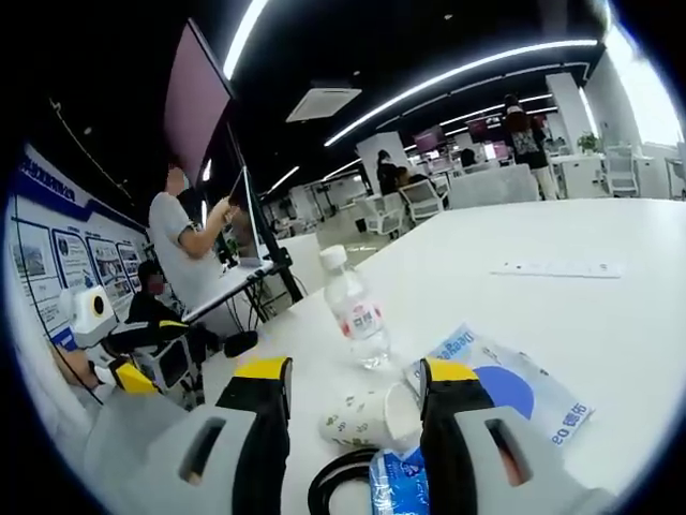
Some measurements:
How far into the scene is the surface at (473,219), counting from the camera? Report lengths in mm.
Close to 771 mm.
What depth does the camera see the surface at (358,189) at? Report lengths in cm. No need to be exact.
Roughly 545 cm.
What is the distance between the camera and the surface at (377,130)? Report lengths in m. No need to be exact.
Around 5.23 m.
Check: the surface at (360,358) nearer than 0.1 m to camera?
no
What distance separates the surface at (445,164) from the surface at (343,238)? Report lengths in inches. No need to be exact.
About 109 in.
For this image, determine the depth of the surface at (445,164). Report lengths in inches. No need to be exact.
Maybe 124 in.
